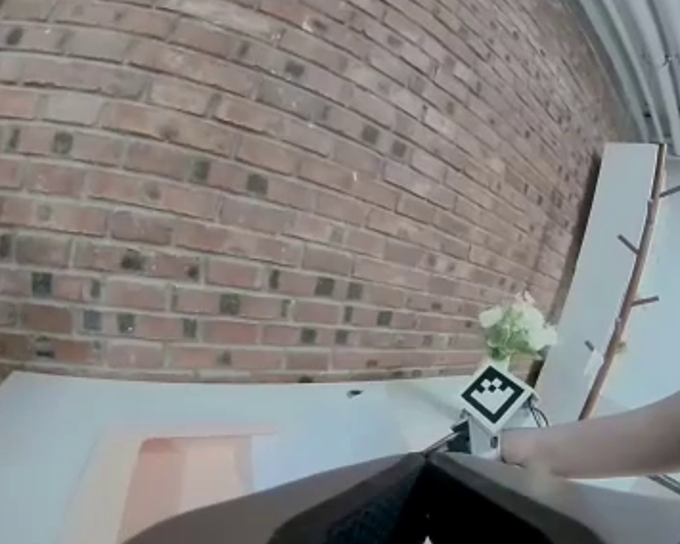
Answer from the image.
How far from the camera would you say the folder at (184, 474) is in centimeters? Answer: 33.2 centimeters.
Quick one: depth of the point at (663, 213) in centimeters? Answer: 98.0 centimeters.
If you stretched a string from the folder at (184, 474) straight to the point at (215, 113), how long would it be in centimeters? Answer: 56.9 centimeters.
